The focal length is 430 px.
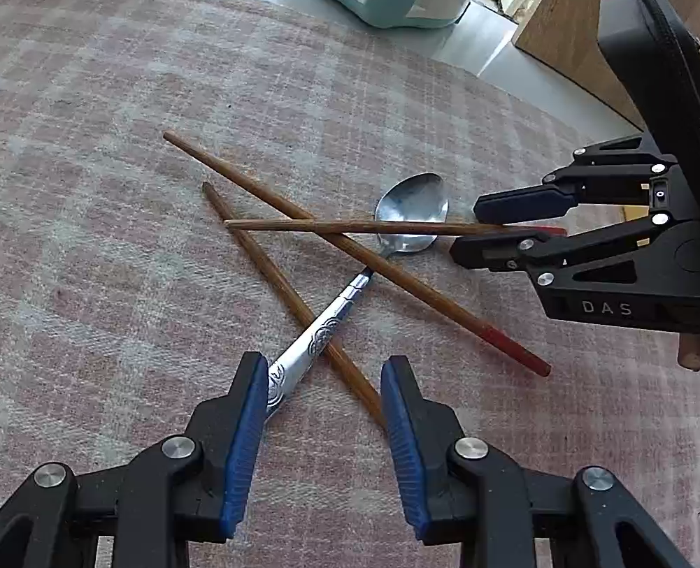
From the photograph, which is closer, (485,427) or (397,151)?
(485,427)

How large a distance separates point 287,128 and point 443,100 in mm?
128

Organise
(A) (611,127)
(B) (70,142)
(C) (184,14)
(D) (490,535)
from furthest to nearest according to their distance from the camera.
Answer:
(A) (611,127) → (C) (184,14) → (B) (70,142) → (D) (490,535)

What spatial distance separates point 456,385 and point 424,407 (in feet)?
0.343

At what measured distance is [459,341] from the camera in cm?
20.2

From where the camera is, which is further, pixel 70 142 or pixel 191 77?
pixel 191 77

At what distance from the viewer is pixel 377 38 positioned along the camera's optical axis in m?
0.290

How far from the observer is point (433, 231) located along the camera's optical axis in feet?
0.660

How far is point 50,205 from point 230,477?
15.2 cm

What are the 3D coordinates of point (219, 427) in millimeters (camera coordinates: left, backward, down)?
(27, -85, 31)

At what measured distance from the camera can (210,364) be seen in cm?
15.7

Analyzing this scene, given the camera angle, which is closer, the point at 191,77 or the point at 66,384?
the point at 66,384

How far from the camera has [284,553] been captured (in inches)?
5.38

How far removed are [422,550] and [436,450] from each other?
109 mm

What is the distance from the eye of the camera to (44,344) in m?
0.133

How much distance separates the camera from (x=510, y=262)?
18.8 centimetres

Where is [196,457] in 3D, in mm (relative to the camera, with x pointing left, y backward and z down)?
(29, -74, 34)

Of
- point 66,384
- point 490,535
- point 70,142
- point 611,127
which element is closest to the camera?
point 490,535

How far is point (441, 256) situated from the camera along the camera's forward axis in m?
0.220

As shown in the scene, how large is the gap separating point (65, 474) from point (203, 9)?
0.289 metres

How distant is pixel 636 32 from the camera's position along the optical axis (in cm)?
8.2

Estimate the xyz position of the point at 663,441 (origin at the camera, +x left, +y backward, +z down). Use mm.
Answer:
(-224, -231, 115)

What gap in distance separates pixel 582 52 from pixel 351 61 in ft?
1.008
